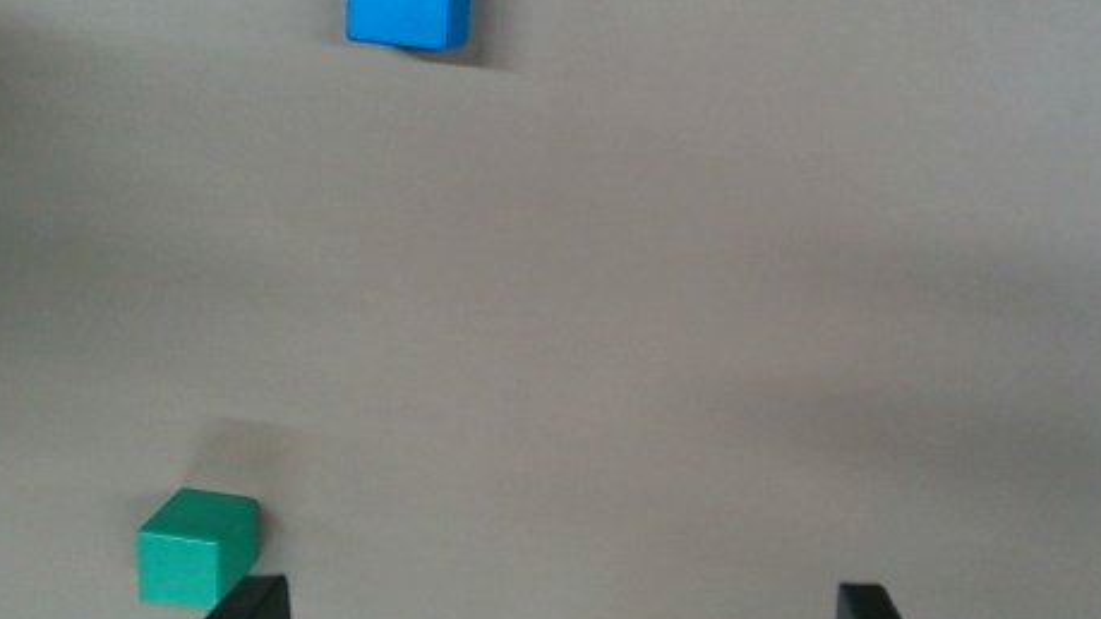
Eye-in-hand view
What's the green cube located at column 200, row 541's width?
About 67mm, judging by the image.
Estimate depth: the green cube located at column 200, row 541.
Roughly 534mm from the viewpoint.
